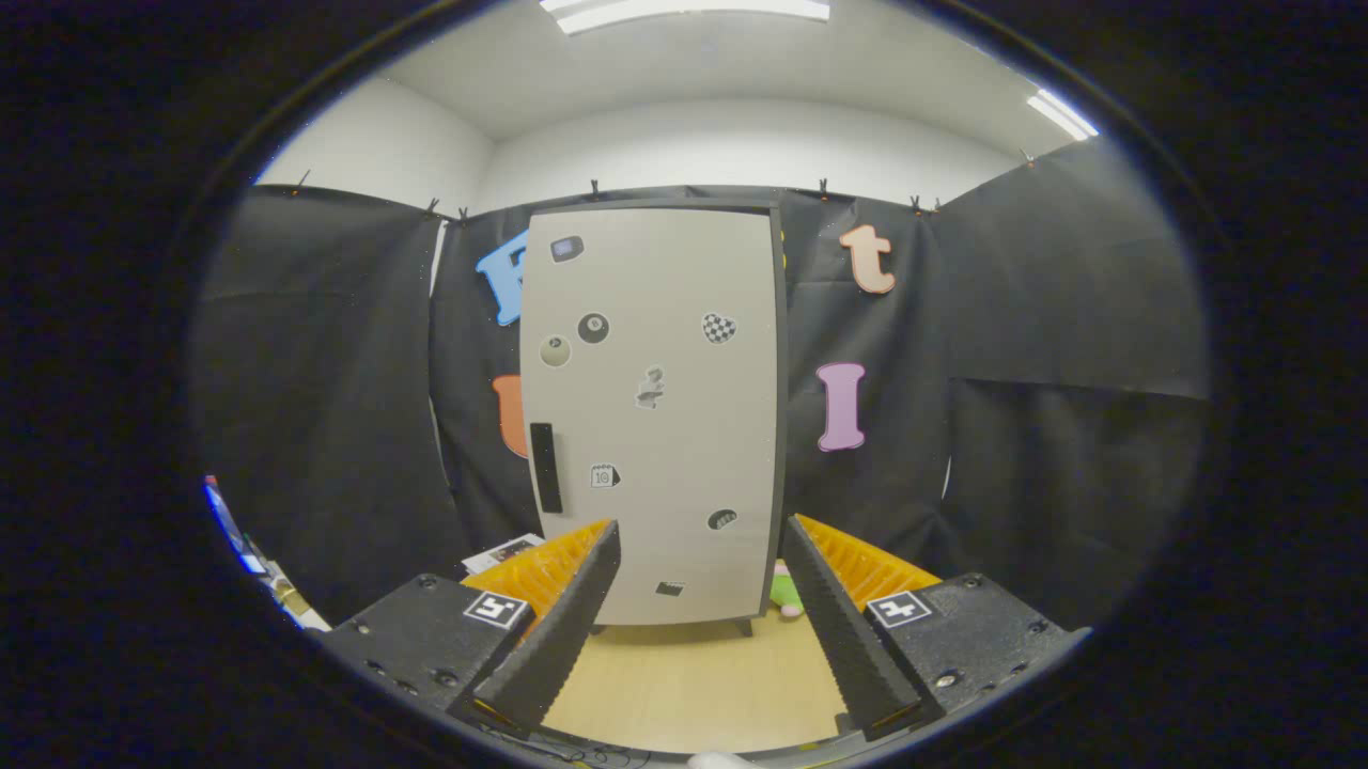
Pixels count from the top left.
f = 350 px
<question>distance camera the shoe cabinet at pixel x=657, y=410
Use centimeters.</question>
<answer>48.8</answer>
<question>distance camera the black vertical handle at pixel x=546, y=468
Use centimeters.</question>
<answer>47.4</answer>
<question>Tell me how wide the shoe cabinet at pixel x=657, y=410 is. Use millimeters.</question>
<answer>377</answer>
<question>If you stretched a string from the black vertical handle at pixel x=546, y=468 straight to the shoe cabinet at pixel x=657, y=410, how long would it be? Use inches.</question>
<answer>7.6</answer>
